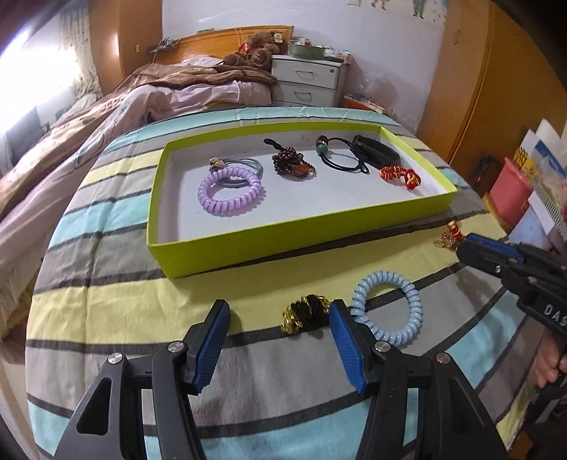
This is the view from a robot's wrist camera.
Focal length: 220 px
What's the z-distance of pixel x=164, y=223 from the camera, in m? 0.14 m
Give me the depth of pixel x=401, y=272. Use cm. 15 cm
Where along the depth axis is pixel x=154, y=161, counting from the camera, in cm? 22 cm
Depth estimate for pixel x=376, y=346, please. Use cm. 7 cm
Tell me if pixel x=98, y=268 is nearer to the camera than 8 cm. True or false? false
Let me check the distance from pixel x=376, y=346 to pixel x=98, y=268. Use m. 0.19 m
